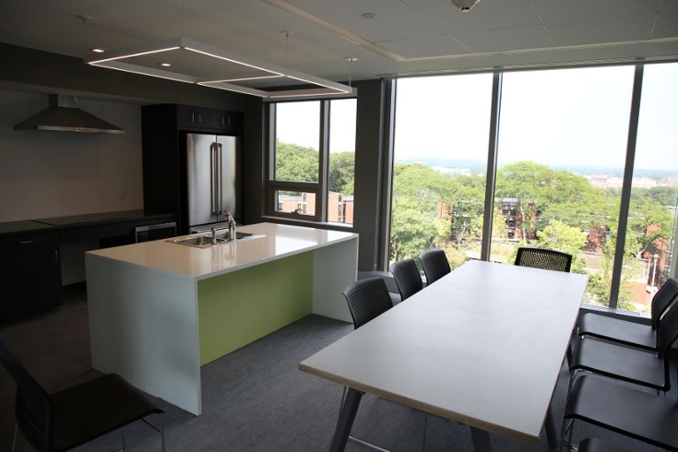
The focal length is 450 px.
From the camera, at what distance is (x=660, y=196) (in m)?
4.29

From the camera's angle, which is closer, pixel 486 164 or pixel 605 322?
pixel 605 322

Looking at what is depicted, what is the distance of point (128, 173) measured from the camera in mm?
5957

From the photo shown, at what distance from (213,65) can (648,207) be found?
468 cm

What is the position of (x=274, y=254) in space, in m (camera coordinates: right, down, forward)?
(-0.49, 0.22, 3.47)

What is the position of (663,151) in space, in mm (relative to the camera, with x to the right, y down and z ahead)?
(3048, -697, 4250)

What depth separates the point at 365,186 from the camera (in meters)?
5.63

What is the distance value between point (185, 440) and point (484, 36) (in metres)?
3.42

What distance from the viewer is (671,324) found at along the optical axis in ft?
8.46

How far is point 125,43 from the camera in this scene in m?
4.10

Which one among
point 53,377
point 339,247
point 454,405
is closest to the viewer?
point 454,405

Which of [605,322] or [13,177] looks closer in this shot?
[605,322]

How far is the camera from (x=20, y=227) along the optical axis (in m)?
4.43

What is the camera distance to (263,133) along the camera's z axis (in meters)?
6.51

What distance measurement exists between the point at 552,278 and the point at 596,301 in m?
1.55

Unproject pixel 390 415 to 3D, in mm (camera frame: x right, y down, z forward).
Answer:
(333, 1223, 2922)

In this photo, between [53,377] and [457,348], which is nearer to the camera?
[457,348]

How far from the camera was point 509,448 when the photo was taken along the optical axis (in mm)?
2598

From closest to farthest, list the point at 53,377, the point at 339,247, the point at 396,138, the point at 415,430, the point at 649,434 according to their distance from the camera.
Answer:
the point at 649,434 → the point at 415,430 → the point at 53,377 → the point at 339,247 → the point at 396,138

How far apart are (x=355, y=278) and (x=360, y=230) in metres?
1.30

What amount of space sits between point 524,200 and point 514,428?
387 centimetres

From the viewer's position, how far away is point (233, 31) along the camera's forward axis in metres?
3.64

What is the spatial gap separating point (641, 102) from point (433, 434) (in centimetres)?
367
